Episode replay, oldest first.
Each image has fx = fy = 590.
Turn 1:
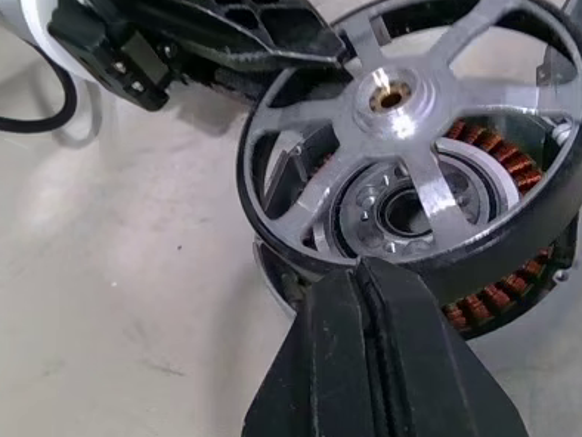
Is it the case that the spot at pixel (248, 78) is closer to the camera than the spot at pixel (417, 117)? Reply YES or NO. NO
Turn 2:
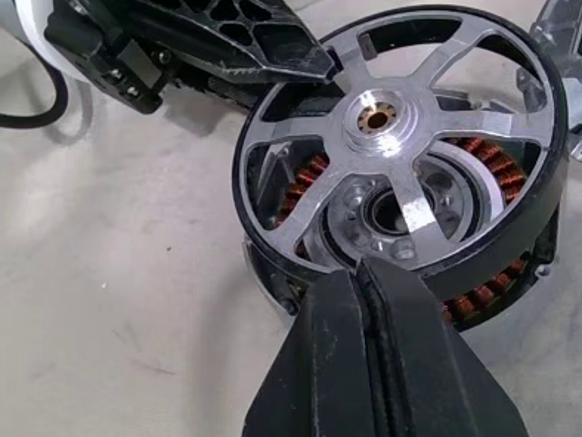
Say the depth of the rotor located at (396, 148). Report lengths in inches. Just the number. 5.4
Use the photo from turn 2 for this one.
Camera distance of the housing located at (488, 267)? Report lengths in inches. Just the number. 4.8
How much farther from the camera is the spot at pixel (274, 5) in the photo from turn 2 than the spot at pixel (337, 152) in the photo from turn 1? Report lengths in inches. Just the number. 0.9
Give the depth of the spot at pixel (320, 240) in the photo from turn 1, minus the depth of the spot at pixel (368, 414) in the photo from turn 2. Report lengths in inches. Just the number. 2.6
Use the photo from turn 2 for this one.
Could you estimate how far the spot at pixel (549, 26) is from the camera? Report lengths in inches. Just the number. 6.4
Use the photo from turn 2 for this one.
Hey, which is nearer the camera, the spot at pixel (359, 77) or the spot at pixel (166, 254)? spot at pixel (359, 77)
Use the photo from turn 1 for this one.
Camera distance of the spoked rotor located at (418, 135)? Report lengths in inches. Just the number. 5.1
